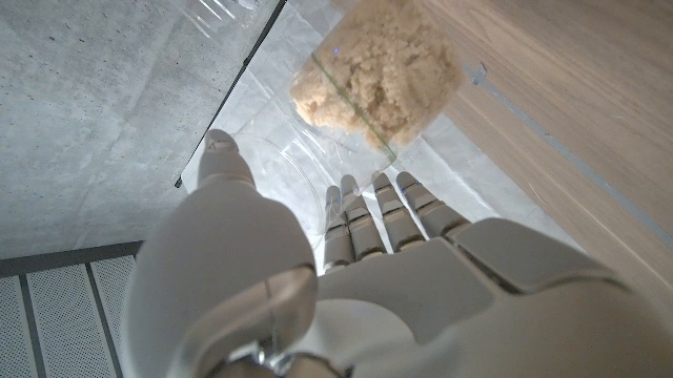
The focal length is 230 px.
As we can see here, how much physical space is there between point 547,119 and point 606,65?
0.352 ft

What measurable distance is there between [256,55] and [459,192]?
2.650ft

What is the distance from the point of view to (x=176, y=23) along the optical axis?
0.758 metres

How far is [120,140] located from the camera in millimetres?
915

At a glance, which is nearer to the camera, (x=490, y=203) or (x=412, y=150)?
(x=490, y=203)

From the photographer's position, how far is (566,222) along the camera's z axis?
1.402 feet

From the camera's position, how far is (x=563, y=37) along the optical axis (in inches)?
6.79

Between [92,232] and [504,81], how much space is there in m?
1.653

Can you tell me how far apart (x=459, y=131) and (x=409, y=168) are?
13.5 cm

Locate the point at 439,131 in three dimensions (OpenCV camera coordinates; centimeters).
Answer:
(26.5, -14.4, 57.7)

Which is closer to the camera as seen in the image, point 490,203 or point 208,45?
point 490,203

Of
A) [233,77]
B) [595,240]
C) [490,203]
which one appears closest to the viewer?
[595,240]

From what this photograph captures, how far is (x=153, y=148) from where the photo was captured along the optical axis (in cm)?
102.2

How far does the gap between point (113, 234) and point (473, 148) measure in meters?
1.668

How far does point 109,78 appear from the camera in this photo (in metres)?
0.752

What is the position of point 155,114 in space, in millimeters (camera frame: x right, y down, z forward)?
(-695, -291, 923)

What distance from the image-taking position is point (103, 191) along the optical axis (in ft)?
3.373

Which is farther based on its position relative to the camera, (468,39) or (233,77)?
(233,77)

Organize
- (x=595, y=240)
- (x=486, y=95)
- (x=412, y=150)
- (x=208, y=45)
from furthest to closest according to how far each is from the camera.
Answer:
(x=208, y=45) > (x=412, y=150) > (x=595, y=240) > (x=486, y=95)

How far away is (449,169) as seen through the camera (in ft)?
1.843

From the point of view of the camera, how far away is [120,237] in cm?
129.3

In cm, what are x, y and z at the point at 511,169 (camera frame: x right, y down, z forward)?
(36.0, -4.7, 46.8)

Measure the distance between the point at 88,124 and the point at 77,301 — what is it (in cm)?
77.1
